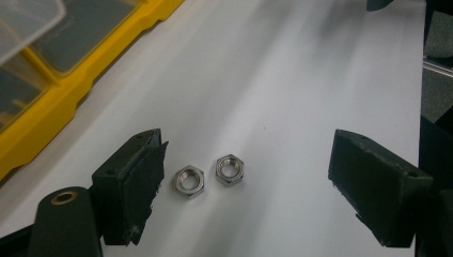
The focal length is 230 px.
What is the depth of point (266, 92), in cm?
22.2
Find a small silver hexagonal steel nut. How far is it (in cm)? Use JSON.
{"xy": [229, 160], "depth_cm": 17.8}
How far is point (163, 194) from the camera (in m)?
0.171
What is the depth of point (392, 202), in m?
0.067
